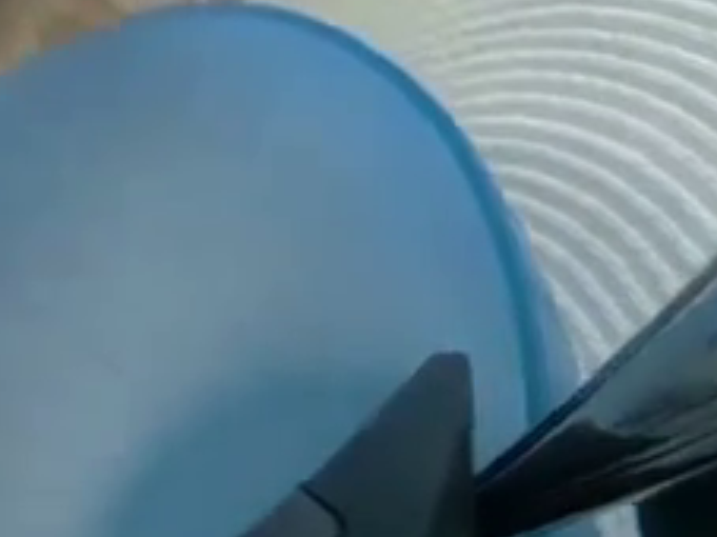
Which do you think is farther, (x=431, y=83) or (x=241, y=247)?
(x=431, y=83)

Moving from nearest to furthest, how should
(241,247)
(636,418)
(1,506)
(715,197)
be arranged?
(636,418) → (715,197) → (241,247) → (1,506)

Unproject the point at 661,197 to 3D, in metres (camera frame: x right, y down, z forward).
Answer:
(0.055, -0.013, 0.180)

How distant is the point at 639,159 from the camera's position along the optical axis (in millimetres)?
188

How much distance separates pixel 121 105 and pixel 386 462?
0.132m

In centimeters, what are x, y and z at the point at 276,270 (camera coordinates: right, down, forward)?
(-1.4, 0.0, 18.9)

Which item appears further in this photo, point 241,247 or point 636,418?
point 241,247

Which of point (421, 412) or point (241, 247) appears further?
point (241, 247)

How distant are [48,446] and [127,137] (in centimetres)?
6.9

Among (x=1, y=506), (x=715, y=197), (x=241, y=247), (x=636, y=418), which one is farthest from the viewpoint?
(x=1, y=506)

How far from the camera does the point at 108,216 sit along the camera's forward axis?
20.8 centimetres

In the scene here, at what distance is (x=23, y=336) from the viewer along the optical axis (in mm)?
221

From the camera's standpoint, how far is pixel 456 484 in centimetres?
7.9

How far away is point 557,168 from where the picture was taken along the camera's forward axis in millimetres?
201

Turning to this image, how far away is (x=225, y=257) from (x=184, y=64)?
0.036 m

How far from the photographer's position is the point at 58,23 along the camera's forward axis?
427mm

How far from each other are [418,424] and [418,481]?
0.011m

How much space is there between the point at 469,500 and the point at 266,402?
0.114 metres

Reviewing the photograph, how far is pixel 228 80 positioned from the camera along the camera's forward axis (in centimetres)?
17.9

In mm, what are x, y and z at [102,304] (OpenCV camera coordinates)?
(-51, 7, 215)

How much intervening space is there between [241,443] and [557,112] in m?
0.091

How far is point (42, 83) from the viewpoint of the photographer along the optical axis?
0.201 meters

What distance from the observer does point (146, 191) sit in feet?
0.662
